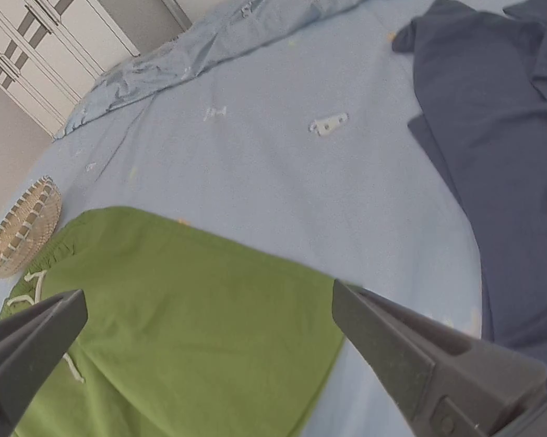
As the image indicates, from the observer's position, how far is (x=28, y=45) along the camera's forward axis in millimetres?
1025

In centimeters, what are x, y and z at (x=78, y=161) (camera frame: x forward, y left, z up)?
(66.1, 58.0, 15.2)

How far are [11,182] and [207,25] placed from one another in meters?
2.803

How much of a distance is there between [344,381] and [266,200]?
0.190 meters

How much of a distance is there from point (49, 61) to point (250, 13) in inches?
61.70

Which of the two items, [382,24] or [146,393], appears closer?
[146,393]

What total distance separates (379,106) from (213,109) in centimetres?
29.9

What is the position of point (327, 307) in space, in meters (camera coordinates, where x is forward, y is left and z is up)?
(0.213, -0.043, -0.069)

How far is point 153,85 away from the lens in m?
0.684

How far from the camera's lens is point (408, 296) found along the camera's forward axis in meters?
0.201

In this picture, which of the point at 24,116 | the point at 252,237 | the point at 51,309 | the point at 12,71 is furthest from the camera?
the point at 24,116

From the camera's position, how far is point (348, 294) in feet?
0.323

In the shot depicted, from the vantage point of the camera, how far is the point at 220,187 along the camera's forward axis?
0.348 metres

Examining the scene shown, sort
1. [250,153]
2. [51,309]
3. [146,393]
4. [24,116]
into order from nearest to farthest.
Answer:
[51,309] < [146,393] < [250,153] < [24,116]

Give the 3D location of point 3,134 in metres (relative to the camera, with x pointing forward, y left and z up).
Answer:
(1.630, 2.496, 0.674)

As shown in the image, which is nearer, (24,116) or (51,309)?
(51,309)

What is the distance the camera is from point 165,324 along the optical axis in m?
0.241

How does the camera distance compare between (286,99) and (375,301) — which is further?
(286,99)

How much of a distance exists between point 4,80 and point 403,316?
2688 millimetres

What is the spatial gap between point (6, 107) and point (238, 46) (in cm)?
255.3

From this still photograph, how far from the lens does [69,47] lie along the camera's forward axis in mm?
1066

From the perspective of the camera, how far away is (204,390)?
7.93 inches

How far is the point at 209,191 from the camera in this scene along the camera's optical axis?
0.351 m
